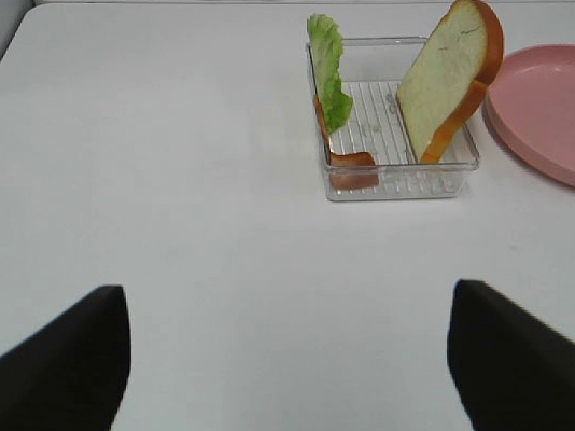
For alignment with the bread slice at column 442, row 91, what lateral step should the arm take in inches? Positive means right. 5.7
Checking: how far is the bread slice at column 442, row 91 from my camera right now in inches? 19.0
